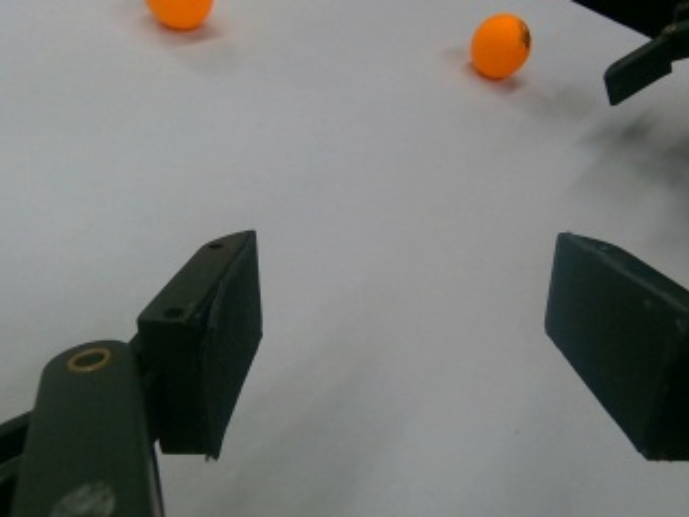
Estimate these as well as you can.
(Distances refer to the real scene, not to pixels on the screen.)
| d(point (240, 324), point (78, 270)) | 11.4 centimeters |
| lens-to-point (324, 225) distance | 21.0 centimeters |
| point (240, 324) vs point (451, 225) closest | Point (240, 324) |
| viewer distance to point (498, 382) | 17.6 centimeters |
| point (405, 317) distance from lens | 18.7 centimeters |
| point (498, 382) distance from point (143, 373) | 14.1 centimeters |
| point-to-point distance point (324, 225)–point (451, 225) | 6.3 centimeters |
